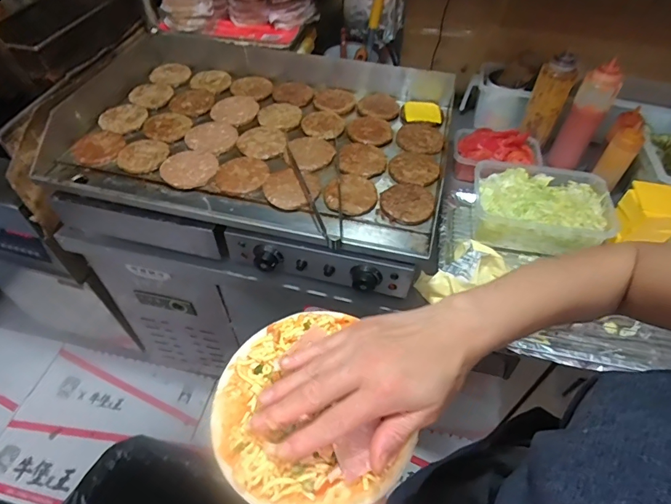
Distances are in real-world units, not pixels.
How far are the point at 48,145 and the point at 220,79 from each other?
372 millimetres

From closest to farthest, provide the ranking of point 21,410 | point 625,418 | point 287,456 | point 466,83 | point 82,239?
point 625,418 < point 287,456 < point 82,239 < point 466,83 < point 21,410

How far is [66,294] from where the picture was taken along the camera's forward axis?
42.80 inches

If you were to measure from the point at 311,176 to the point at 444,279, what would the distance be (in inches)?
11.85

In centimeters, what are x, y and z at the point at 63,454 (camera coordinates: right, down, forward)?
(-79.9, 59.5, 122.3)

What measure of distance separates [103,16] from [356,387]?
107.5 cm

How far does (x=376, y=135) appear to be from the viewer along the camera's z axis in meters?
0.83

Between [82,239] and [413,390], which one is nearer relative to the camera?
[413,390]

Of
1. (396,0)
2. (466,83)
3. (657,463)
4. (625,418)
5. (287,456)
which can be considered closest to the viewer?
(657,463)

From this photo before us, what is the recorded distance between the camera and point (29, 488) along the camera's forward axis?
1.16 meters

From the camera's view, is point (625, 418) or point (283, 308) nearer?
point (625, 418)

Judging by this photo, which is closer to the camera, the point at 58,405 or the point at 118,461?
the point at 118,461

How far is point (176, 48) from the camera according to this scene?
3.153 ft

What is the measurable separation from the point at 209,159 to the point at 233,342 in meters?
0.53

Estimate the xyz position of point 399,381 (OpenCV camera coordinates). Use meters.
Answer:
(0.044, 0.089, 0.286)

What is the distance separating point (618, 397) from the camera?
0.25 m

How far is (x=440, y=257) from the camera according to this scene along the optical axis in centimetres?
83.0

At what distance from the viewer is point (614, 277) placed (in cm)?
36.1

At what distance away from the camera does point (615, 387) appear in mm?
260

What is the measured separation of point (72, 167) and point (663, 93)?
1.30 m

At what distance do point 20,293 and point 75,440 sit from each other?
468 mm

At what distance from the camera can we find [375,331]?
0.31 metres

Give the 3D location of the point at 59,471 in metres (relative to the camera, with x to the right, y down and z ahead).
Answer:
(-0.790, 0.626, 1.190)
